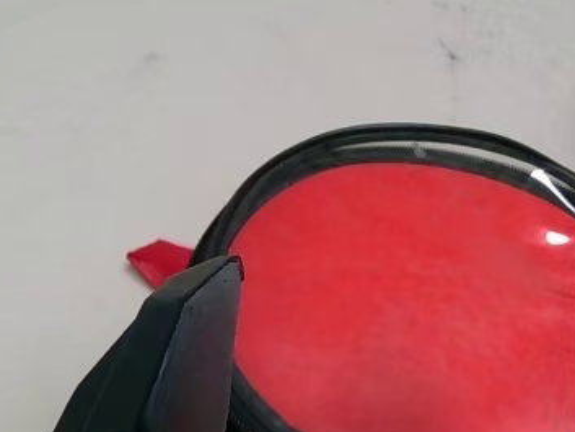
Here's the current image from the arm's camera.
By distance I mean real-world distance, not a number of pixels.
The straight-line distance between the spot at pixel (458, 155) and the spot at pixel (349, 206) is 6.1 centimetres.
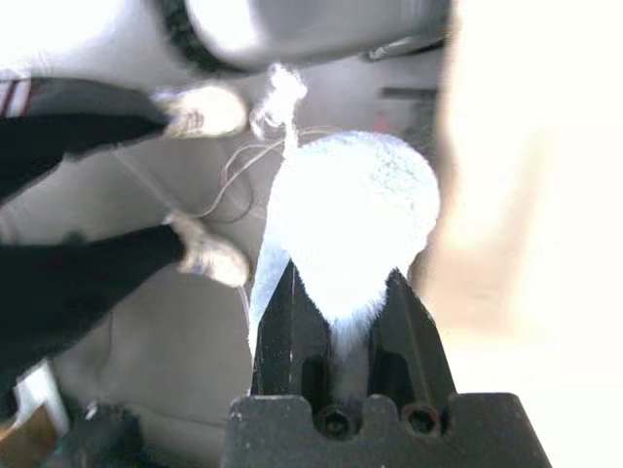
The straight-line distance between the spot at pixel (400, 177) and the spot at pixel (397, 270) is 2.8 centimetres.
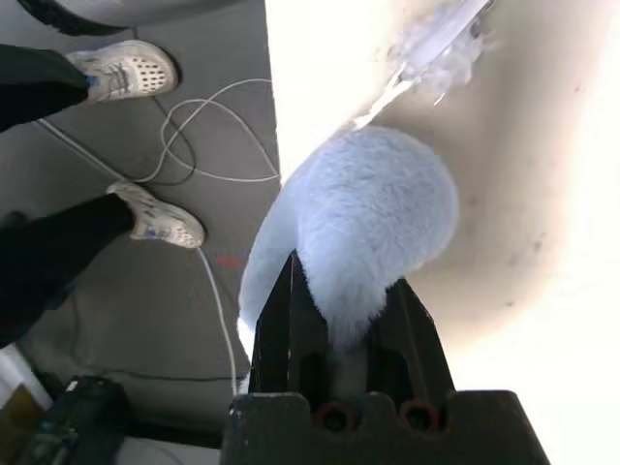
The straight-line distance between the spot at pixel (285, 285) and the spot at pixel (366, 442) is 4.9 centimetres.
